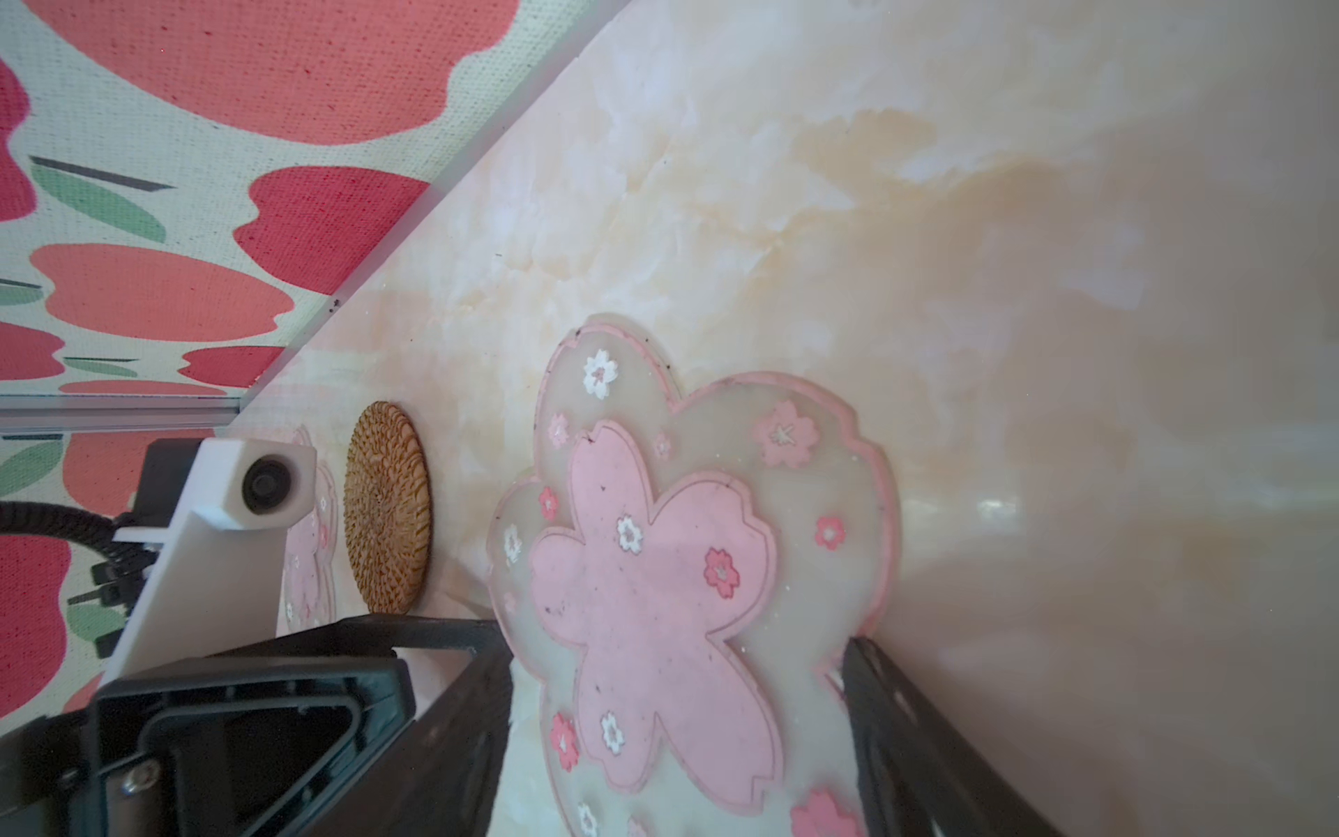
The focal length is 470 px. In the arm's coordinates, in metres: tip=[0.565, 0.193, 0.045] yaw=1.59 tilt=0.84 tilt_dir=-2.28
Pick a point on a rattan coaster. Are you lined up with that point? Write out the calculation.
Rattan coaster: at (386, 508)
Going straight down, the gripper lands at: (741, 623)
Gap right in the picture ≈ -0.211 m
Gap up in the picture ≈ 0.006 m
Picture right, in the arm's axes = (cos(yaw), sin(yaw)) = (cos(1.59), sin(1.59)) = (-0.019, 1.000)
Picture up, in the arm's axes = (-sin(yaw), cos(yaw)) = (-1.000, -0.019)
Move = gap right * picture right + gap up * picture up = -0.211 * (-0.019, 1.000) + 0.006 * (-1.000, -0.019) = (-0.002, -0.211) m
New position = tip + move = (0.565, 0.193) + (-0.002, -0.211) = (0.563, -0.018) m
Distance to move = sqrt((-0.002)^2 + (-0.211)^2) = 0.211 m
Lined up (within 0.02 m)? 0.211 >= 0.02, so no
